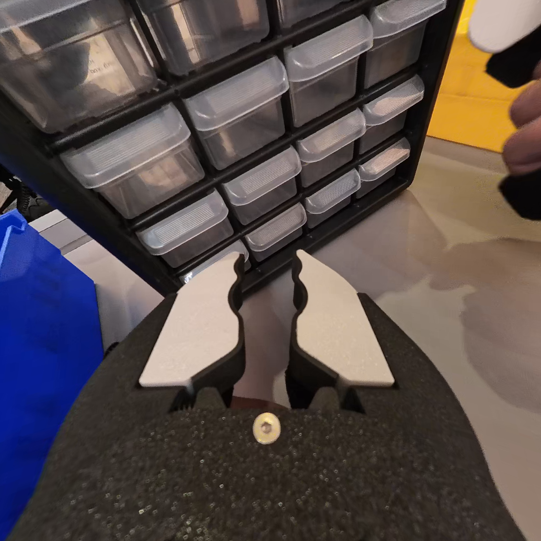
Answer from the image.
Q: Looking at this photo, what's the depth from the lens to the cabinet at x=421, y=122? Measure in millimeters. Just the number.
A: 193
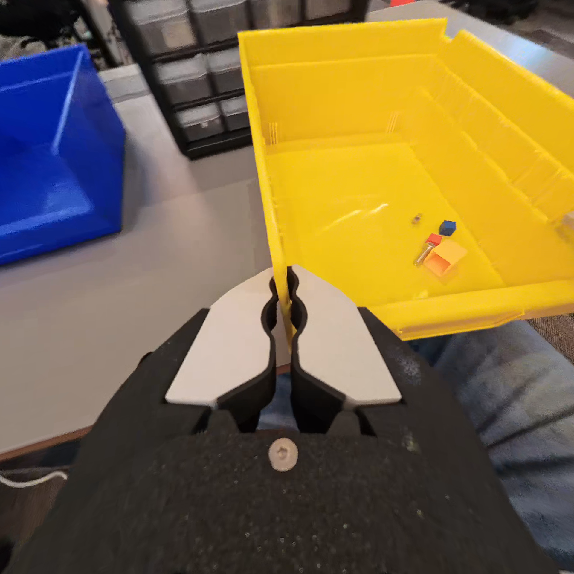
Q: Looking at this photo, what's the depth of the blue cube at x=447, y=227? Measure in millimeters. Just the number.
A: 223
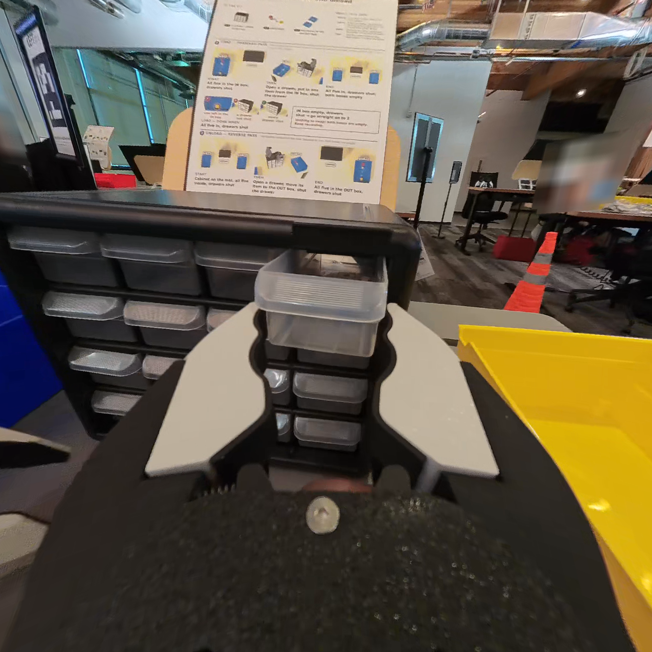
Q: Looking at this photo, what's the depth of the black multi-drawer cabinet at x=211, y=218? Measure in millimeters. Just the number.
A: 151
